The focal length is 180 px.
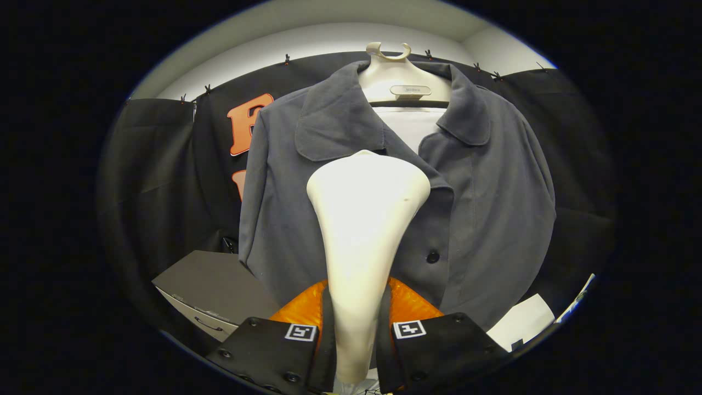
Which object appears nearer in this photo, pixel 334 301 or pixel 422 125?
pixel 334 301

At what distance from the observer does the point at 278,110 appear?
6.51 inches

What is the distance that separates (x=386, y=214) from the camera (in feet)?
0.374

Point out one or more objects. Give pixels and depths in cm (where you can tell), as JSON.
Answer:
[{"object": "dark grey collared jacket", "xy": [482, 208], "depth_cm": 16.8}, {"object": "dark flat-topped cabinet", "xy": [213, 285]}, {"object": "cream hanger", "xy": [390, 71]}, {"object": "dark button", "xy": [432, 257], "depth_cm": 17.3}, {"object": "cream garment steamer", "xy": [364, 213], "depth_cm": 11.4}]

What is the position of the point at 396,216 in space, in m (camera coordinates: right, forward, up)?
(0.028, 0.116, -0.009)

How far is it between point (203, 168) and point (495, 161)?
1.214 meters

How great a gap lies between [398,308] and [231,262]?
1.779 feet

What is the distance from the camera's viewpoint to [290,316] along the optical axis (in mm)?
77

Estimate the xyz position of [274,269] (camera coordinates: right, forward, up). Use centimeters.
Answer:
(-8.5, 16.6, -7.9)

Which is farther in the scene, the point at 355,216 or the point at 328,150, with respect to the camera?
the point at 328,150

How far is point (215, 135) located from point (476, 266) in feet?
3.957

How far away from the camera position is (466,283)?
0.189 meters

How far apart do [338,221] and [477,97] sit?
0.233m

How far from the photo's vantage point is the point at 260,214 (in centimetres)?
16.6

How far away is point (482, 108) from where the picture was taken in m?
0.145

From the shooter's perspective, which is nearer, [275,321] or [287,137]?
[275,321]

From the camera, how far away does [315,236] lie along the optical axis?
0.173 m

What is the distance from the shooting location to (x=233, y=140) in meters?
0.735
